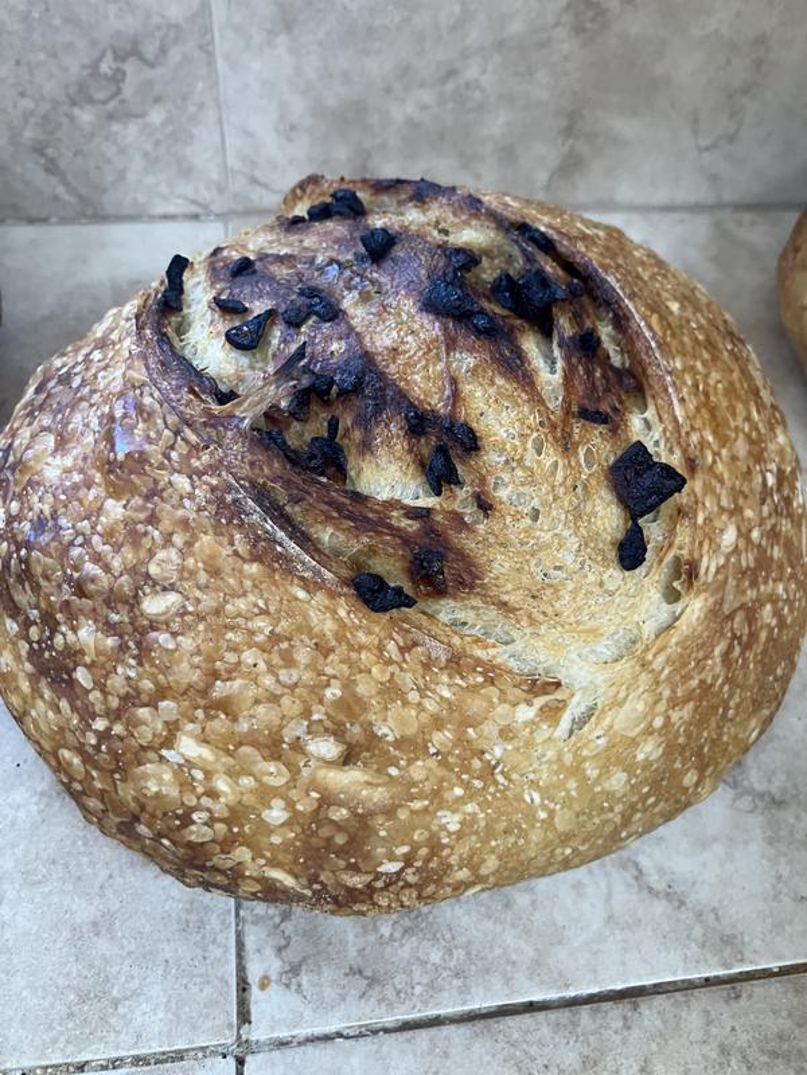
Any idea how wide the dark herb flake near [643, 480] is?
1.6 cm
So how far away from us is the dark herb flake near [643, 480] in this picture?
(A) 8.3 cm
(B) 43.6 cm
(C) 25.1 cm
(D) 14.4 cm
(B) 43.6 cm
